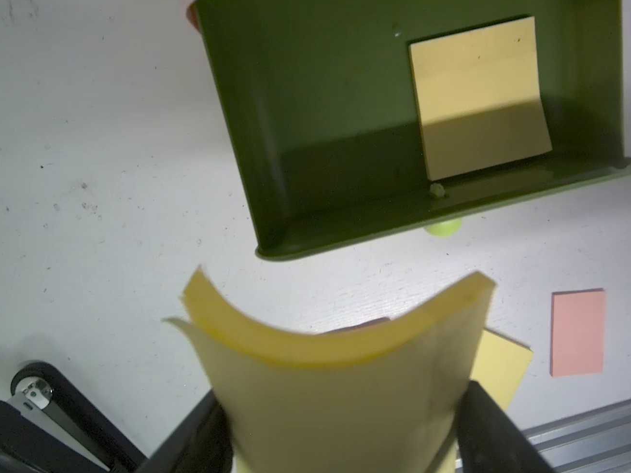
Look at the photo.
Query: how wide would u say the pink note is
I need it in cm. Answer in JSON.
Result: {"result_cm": 5.2}
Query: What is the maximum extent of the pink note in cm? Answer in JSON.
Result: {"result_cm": 7.8}
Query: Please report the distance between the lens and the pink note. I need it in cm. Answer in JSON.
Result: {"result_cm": 30.6}
